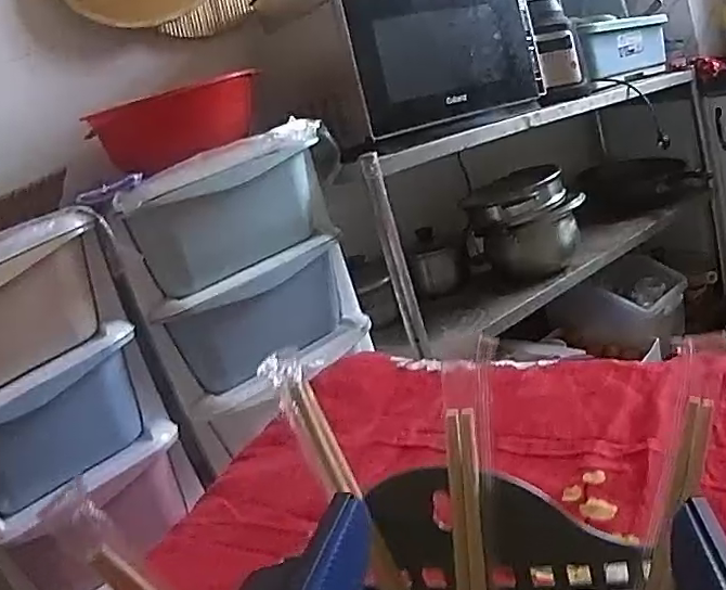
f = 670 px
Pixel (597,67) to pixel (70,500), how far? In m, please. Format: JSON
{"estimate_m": 1.415}

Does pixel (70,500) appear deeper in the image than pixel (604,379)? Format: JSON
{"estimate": true}

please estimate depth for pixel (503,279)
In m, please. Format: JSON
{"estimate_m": 1.398}

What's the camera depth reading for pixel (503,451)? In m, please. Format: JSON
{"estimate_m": 0.505}

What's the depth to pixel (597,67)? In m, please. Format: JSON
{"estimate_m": 1.468}

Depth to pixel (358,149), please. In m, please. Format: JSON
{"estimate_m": 1.082}

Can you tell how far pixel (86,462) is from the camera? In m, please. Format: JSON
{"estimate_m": 0.867}

